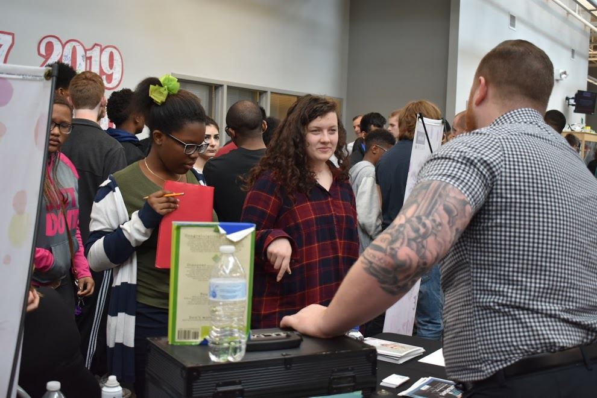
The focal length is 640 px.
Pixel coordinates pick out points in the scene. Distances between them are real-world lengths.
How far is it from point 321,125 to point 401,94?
738 centimetres

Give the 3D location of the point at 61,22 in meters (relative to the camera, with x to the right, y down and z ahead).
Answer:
(-2.07, -1.55, 5.55)

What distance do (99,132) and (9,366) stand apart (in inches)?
92.6

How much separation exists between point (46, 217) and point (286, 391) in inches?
57.4

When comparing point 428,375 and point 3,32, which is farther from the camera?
point 3,32

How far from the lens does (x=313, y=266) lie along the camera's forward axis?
225cm

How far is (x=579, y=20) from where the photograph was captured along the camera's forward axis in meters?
15.1

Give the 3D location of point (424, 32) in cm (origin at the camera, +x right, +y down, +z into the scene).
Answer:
(184, -243, 925)

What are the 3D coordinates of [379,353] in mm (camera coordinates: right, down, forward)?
(261, 495, 2043)

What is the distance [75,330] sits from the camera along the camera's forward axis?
71.9 inches

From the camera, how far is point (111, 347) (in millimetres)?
2088

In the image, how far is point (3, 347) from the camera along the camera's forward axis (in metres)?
1.32

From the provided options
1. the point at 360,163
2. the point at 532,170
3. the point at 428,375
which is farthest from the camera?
the point at 360,163

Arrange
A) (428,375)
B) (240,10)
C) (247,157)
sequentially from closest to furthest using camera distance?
1. (428,375)
2. (247,157)
3. (240,10)

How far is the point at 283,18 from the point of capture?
823cm

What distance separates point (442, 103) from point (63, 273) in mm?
7561

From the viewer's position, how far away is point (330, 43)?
9.36 metres

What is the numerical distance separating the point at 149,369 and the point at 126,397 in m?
0.60

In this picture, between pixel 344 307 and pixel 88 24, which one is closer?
pixel 344 307

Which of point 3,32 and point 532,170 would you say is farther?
point 3,32

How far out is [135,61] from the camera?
6250 mm

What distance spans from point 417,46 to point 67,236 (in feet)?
25.2

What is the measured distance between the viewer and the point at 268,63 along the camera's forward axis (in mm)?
8070
